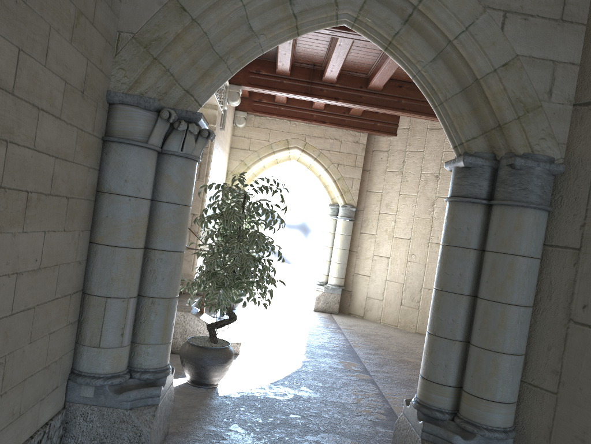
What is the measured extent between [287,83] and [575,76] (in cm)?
450

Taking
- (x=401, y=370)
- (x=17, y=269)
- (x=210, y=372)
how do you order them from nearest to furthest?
(x=17, y=269) → (x=210, y=372) → (x=401, y=370)

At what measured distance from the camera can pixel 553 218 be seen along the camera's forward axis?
249cm

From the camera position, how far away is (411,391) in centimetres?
450

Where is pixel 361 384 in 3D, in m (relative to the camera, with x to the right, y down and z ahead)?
(0.58, 1.21, 4.47)

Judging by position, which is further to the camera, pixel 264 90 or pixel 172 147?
pixel 264 90

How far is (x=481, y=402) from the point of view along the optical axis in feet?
7.97

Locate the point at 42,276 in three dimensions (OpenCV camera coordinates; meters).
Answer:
(-0.93, 0.11, 1.89)

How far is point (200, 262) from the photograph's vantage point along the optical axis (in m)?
6.45

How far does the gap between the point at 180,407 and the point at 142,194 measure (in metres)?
1.61

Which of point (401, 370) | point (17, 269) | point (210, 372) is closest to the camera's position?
point (17, 269)

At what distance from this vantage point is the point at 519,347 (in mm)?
2409

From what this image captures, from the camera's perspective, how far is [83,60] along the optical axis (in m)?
1.96

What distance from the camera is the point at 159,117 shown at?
7.73ft

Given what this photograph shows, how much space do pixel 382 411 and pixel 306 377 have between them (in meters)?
0.81

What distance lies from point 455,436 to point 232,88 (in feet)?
17.0

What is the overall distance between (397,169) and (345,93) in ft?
6.27

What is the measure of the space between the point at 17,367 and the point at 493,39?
7.91 feet

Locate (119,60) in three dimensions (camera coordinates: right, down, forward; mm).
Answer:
(-788, -830, 2291)

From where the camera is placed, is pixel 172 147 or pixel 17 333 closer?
pixel 17 333

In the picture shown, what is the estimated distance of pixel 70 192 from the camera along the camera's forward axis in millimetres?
2031

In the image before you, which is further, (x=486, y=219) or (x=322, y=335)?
(x=322, y=335)

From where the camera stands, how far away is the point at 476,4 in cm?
236
